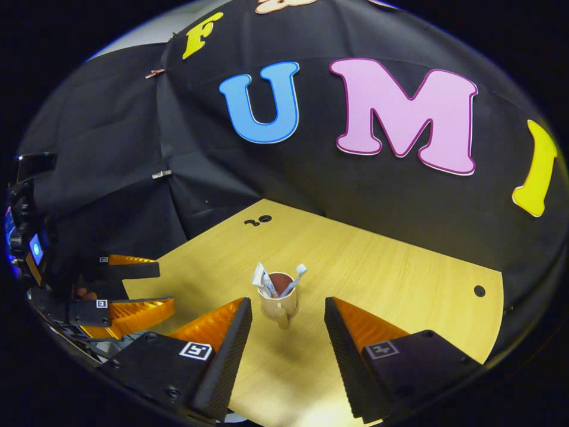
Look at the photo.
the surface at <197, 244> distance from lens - 26.3 inches
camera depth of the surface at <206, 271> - 21.3 inches
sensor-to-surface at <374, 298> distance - 15.0 inches
